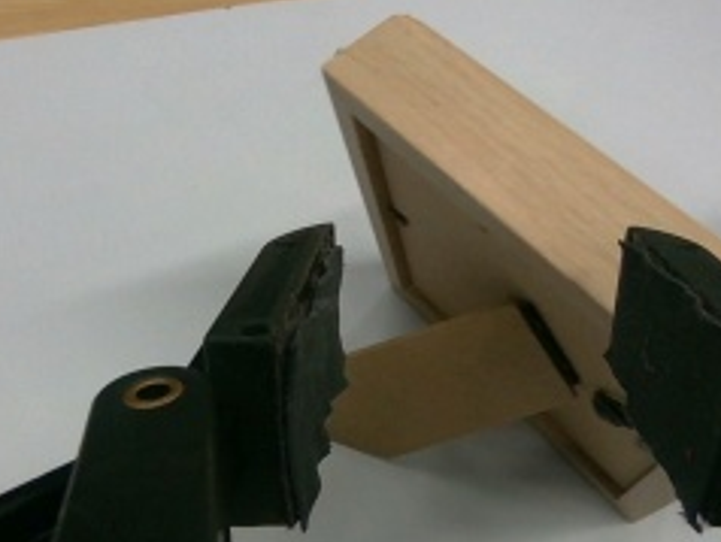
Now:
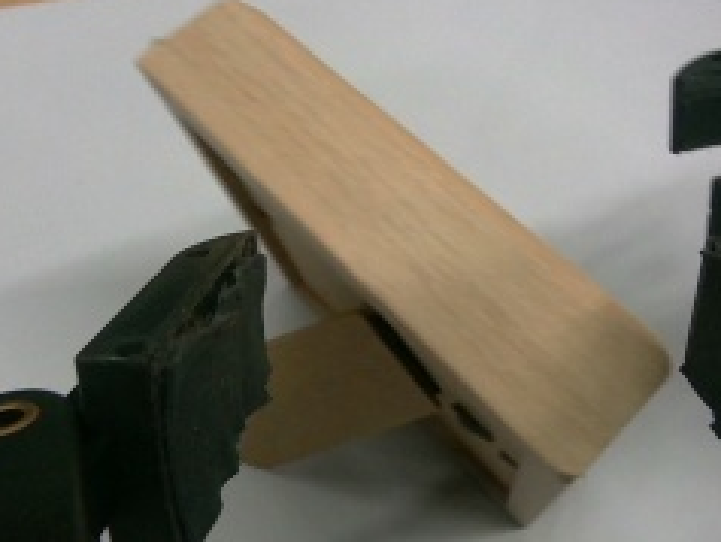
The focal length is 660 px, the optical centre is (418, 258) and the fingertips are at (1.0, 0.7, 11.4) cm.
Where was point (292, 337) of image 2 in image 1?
[442, 327]
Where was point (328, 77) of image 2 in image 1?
[502, 85]
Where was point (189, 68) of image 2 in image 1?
[371, 74]
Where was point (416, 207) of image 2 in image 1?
[600, 202]
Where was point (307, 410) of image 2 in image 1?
[440, 398]
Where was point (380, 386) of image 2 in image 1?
[524, 376]
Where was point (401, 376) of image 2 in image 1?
[545, 366]
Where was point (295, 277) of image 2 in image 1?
[403, 279]
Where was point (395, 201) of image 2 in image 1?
[580, 196]
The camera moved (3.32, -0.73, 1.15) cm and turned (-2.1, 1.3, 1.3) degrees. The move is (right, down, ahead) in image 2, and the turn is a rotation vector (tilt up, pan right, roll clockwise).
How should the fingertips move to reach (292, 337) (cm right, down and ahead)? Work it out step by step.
Match in image 1: (442, 327)
Lens distortion: small
With the camera's turn undone = (442, 327) rotated by (2.1, -1.3, -1.3) degrees = (428, 302)
Parallax in x = 428 - 292 = 136 px
Pixels from centre = 428 - 418 = 10 px
Depth = (focal length · move right - pixels from centre · move ahead) / parallax = (660 · 3.32 - 10 · 1.15) / 136 = (2191.2 - 11.5) / 136 = 2179.7 / 136 = 16.0 cm
Right of the camera = (x - centre x) · depth / focal length = (292 - 418) · 16.0 / 660 = -3.1 cm
Down from the camera = (y - centre y) · depth / focal length = (337 - 258) · 16.0 / 660 = 1.9 cm
Offset = (right, down, depth) - fingertips = (-3.1, 1.9, 16.0) - (1.0, 0.7, 11.4) = (-4.1, 1.2, 4.6) cm
Between the fingers? no
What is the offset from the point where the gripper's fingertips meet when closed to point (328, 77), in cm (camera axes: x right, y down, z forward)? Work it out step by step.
Match in image 1: (502, 85)
Lens distortion: small
With the camera's turn undone = (502, 85) rotated by (2.1, -1.3, -1.3) degrees = (483, 58)
Parallax in x = 483 - 328 = 155 px
Pixels from centre = 483 - 418 = 65 px
Depth = (focal length · move right - pixels from centre · move ahead) / parallax = (660 · 3.32 - 65 · 1.15) / 155 = (2191.2 - 74.75) / 155 = 2116.45 / 155 = 13.7 cm
Right of the camera = (x - centre x) · depth / focal length = (328 - 418) · 13.7 / 660 = -1.9 cm
Down from the camera = (y - centre y) · depth / focal length = (77 - 258) · 13.7 / 660 = -3.8 cm
Offset = (right, down, depth) - fingertips = (-1.9, -3.8, 13.7) - (1.0, 0.7, 11.4) = (-2.9, -4.5, 2.3) cm
Between the fingers? no
